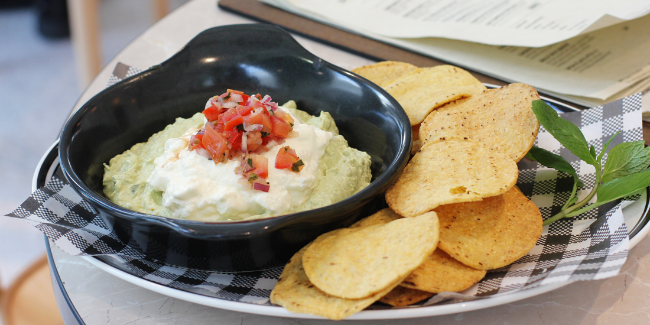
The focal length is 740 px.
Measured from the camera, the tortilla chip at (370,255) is 289 mm away.
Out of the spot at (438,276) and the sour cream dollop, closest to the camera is the spot at (438,276).
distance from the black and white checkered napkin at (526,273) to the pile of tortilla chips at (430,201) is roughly 49 mm
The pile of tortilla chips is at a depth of 308 mm.
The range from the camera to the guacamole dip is 336 mm.
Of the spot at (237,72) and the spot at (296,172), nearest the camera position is the spot at (296,172).
